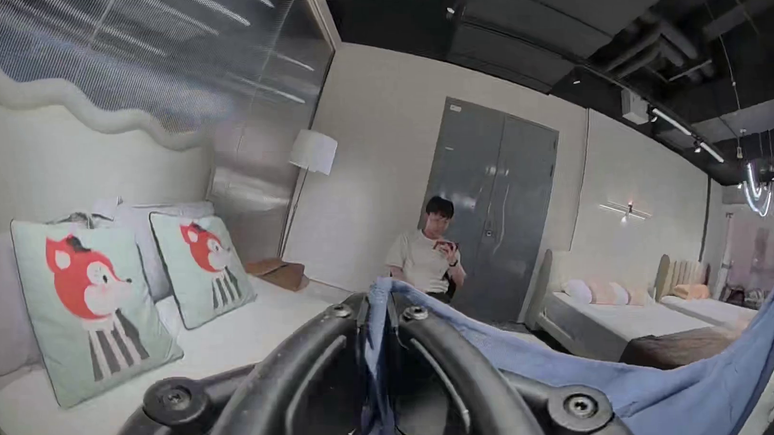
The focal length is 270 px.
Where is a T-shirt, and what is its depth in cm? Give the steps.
Position in the image: (414, 254)
Endpoints: (395, 240), (447, 282)
Size in pixels = √((447 − 395)² + (282 − 240)²) = 67 px
Actual size ≈ 47.1 cm
Distance = focal length × actual size ÷ size in pixels = 270 × 47.1 ÷ 67 = 189.8 cm
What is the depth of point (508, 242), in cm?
276.6
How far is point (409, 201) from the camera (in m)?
2.826
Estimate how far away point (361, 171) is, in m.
2.861
